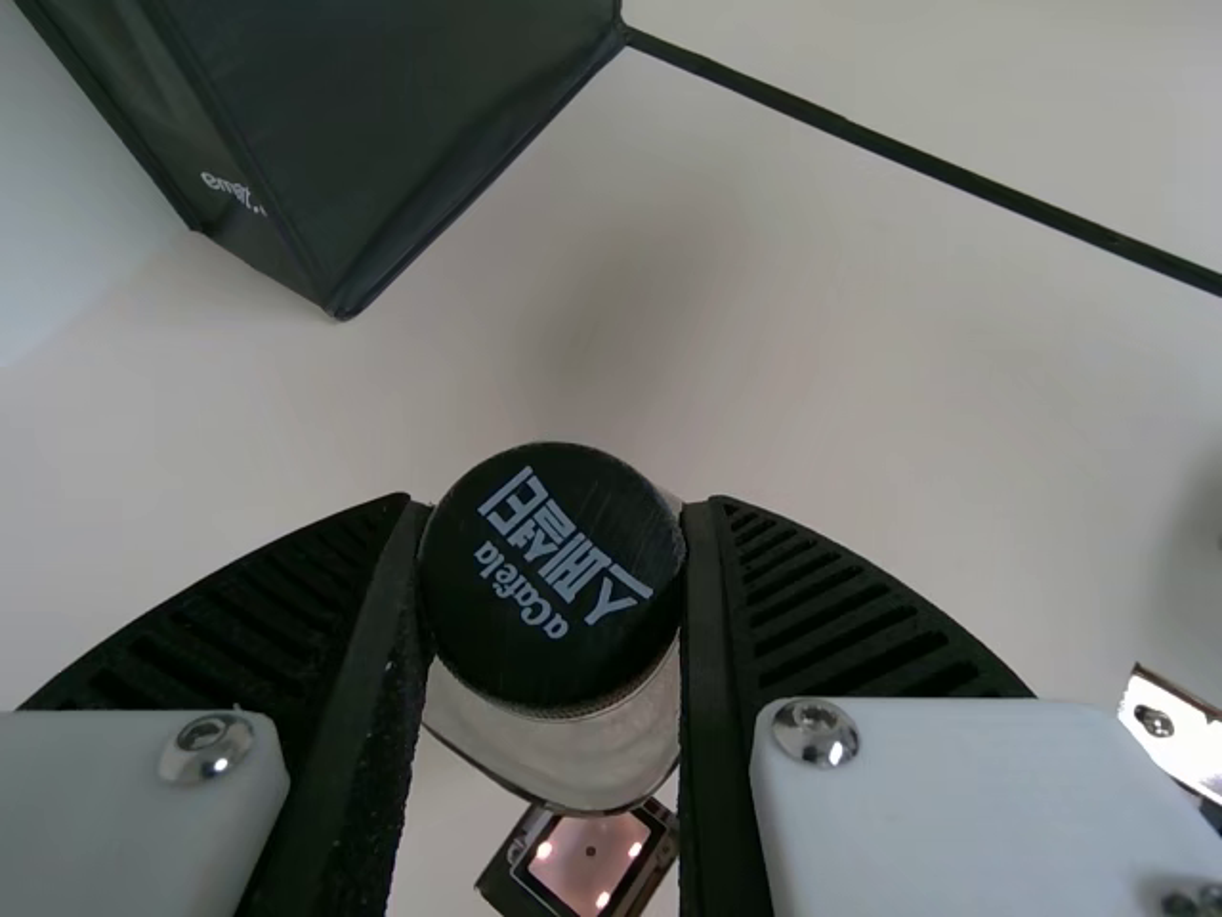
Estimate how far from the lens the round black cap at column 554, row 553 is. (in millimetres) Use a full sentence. The distance from the camera to the round black cap at column 554, row 553 is 108 millimetres.
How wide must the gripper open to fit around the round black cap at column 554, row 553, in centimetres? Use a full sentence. The span of the round black cap at column 554, row 553 from edge to edge is 4 centimetres.
